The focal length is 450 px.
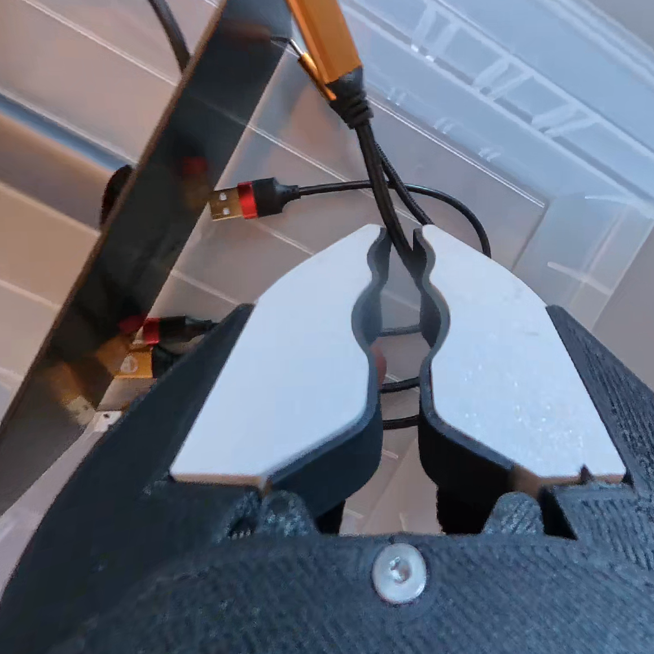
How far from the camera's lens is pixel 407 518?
23.8cm

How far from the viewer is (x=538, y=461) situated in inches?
2.55

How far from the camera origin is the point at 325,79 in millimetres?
105

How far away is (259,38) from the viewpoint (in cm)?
13.6

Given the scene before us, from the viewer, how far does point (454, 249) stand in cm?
10.8

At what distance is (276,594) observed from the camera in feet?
0.178

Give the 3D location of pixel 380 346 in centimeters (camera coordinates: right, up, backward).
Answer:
(2.7, -0.8, -21.1)

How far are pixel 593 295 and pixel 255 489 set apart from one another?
14.0cm

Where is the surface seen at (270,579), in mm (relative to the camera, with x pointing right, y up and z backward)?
(-5, -27, -56)

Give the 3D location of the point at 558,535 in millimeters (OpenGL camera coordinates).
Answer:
(31, -27, -61)

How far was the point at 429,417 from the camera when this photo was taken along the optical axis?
0.240 ft

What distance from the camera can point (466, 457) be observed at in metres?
0.069

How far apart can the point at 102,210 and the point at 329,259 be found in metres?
0.105

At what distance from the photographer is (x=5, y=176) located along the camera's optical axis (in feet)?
0.570
